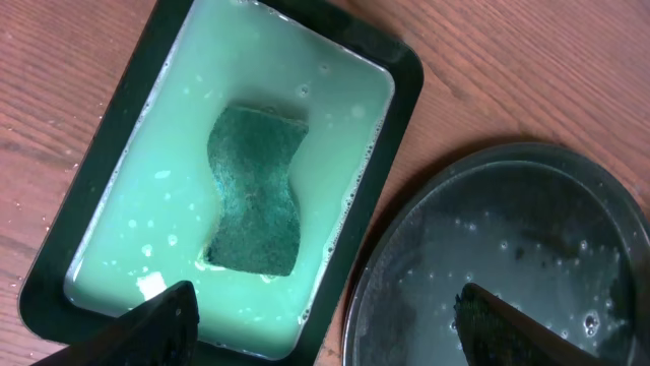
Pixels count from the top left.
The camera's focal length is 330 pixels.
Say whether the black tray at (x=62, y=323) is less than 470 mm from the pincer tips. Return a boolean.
true
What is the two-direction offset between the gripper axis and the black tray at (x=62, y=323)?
Left 168 mm; down 99 mm.
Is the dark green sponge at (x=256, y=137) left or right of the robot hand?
Left.
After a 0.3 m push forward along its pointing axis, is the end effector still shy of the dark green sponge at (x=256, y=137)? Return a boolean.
false
